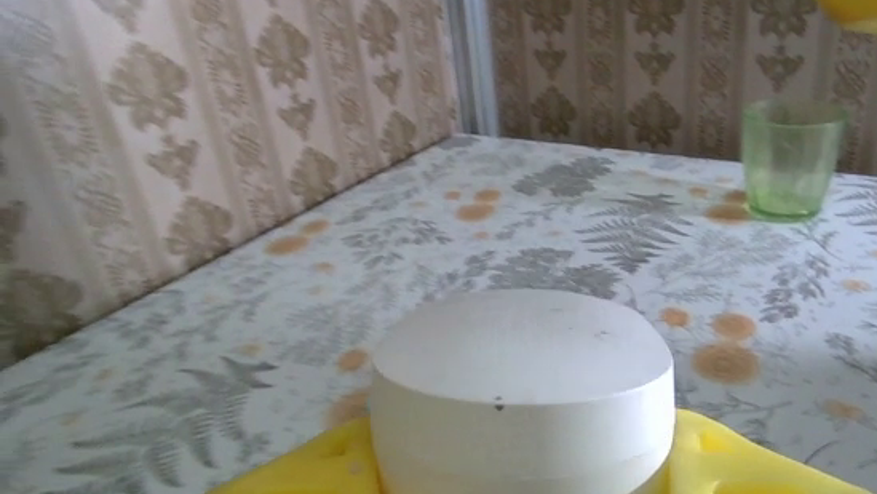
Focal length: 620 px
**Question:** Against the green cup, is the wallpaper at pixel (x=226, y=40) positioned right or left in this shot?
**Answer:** Left.

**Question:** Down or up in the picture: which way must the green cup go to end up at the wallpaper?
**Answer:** Up.

